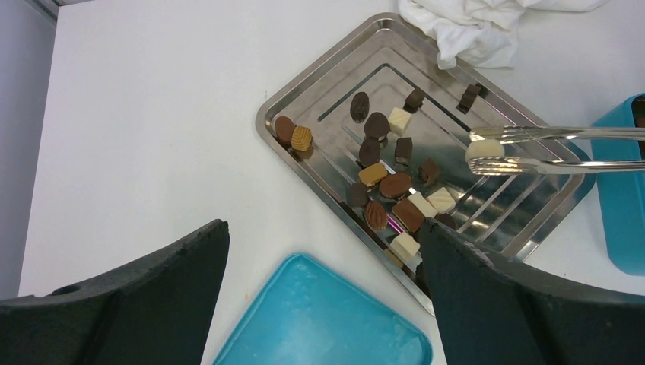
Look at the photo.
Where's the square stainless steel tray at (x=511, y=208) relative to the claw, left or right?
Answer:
Right.
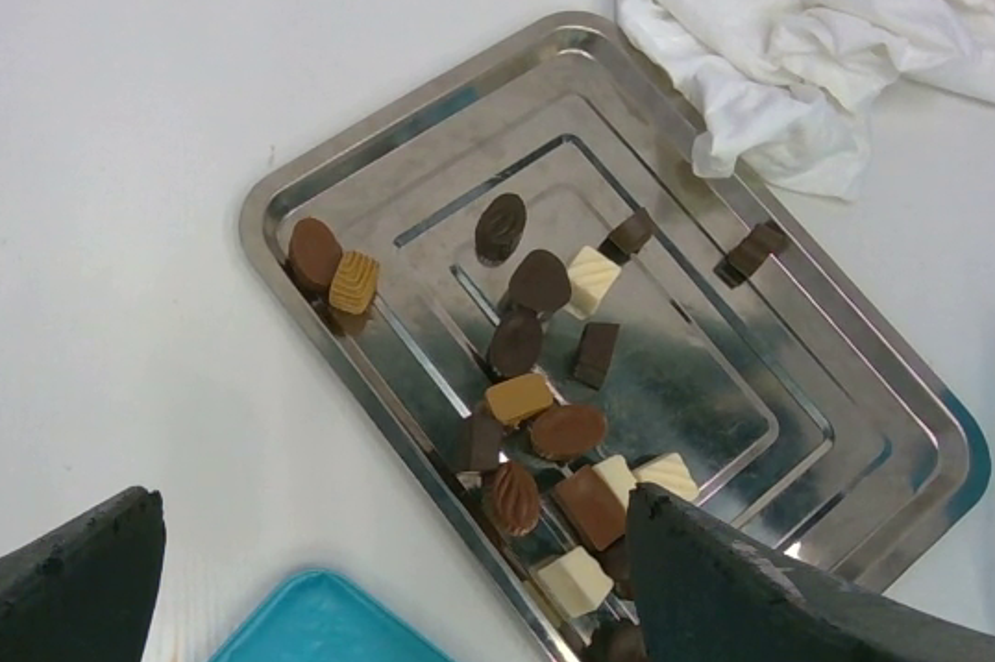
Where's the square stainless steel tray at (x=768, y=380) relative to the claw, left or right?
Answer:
Right.
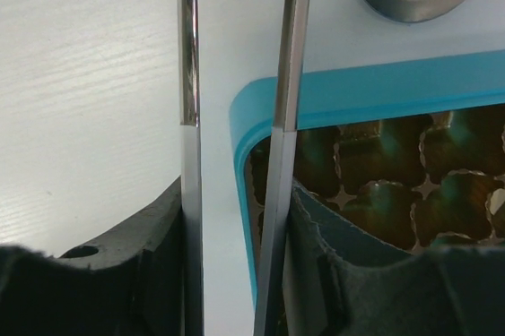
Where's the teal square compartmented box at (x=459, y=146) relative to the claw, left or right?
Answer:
Right.
